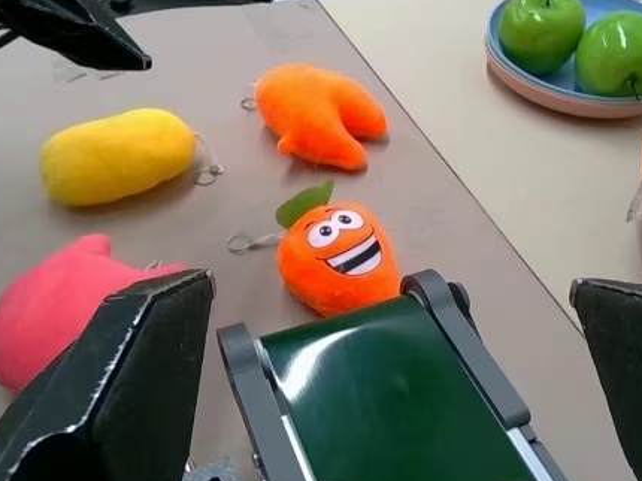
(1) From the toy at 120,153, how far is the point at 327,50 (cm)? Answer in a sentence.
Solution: The toy at 120,153 and the point at 327,50 are 27.3 cm apart.
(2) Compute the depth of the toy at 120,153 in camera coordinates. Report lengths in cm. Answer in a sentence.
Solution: The toy at 120,153 appears at a camera distance of 40.2 cm.
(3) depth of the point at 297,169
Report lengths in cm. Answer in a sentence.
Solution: The point at 297,169 lies at roughly 45.6 cm from the camera.
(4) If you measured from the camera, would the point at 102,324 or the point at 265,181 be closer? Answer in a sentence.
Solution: Looking at the point at 102,324 and the point at 265,181, what sits nearer the lens is the point at 102,324.
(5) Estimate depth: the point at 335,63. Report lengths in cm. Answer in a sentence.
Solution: The distance between the lens and the point at 335,63 is 57.9 cm.
